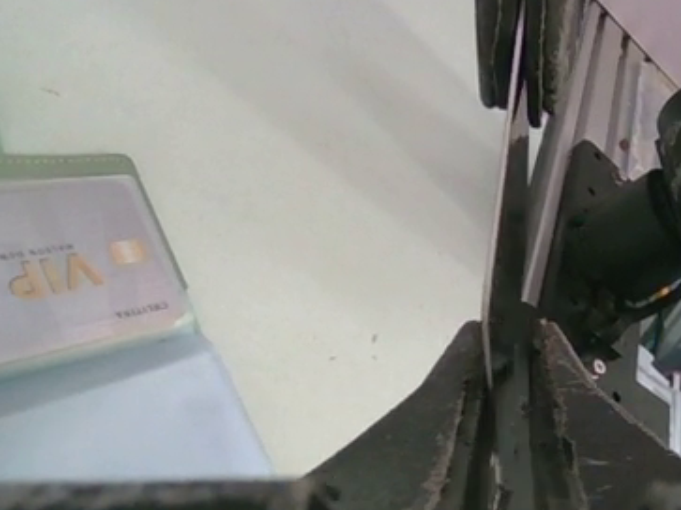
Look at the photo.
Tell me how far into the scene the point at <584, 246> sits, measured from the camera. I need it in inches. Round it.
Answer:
17 in
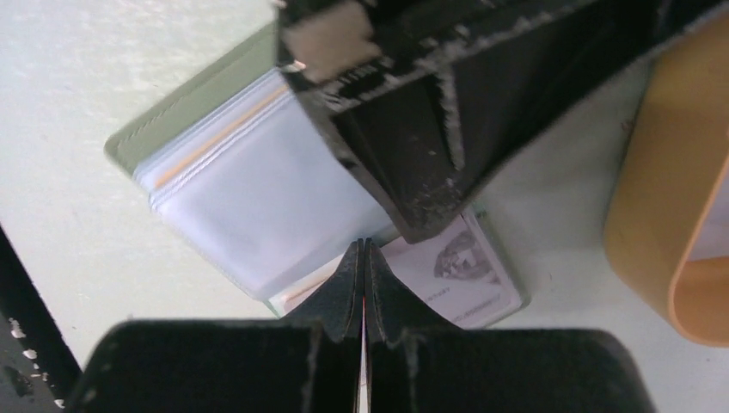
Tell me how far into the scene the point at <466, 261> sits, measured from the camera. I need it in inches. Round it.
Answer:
6 in
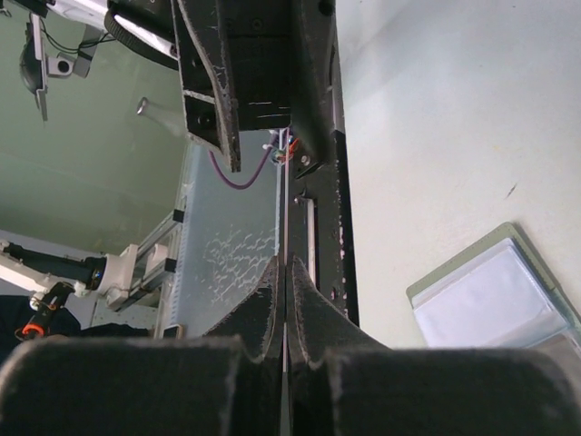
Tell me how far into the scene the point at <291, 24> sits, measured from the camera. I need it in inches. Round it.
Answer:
8 in
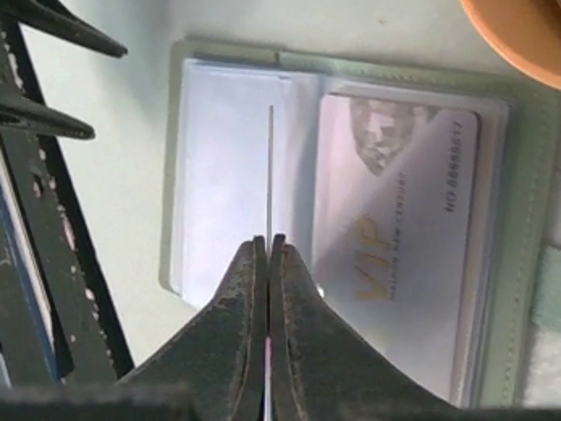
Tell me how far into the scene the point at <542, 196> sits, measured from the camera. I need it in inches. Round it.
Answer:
7 in
